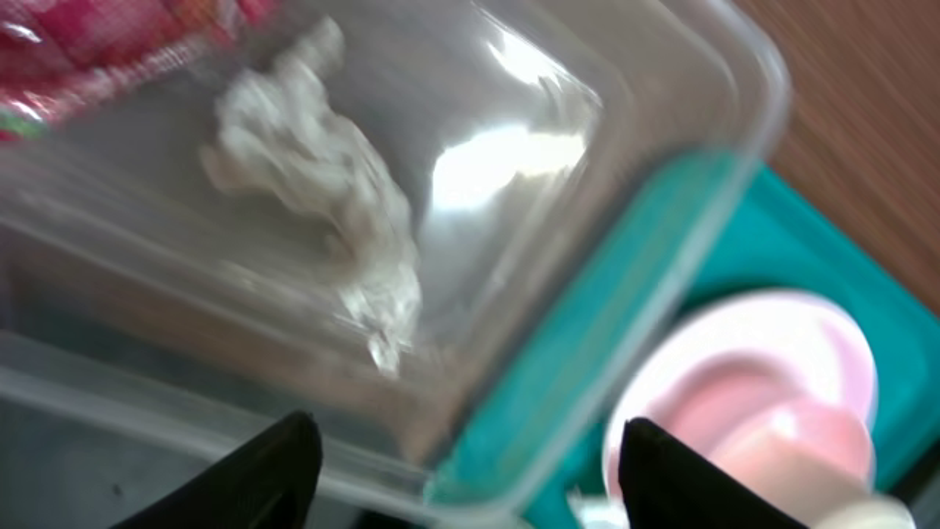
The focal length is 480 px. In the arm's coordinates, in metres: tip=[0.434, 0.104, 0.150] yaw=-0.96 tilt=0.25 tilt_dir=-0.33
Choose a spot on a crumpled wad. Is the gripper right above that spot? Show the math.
Crumpled wad: pixel (331, 199)
Spot straight below the gripper: (408, 247)
Offset right in the image ≈ -0.033 m
Offset up in the image ≈ 0.026 m
Image right, in the arm's axes = (cos(yaw), sin(yaw)) = (cos(-0.96), sin(-0.96)) = (0.574, -0.819)
Image up, in the arm's axes = (-sin(yaw), cos(yaw)) = (0.819, 0.574)
Move = offset right * image right + offset up * image up = -0.033 * (0.574, -0.819) + 0.026 * (0.819, 0.574) = (0.002, 0.042) m
New position = tip + move = (0.434, 0.104) + (0.002, 0.042) = (0.436, 0.146) m
Distance to move = sqrt(0.002^2 + 0.042^2) = 0.042 m
Lined up (within 0.02 m)? 0.042 >= 0.02, so no
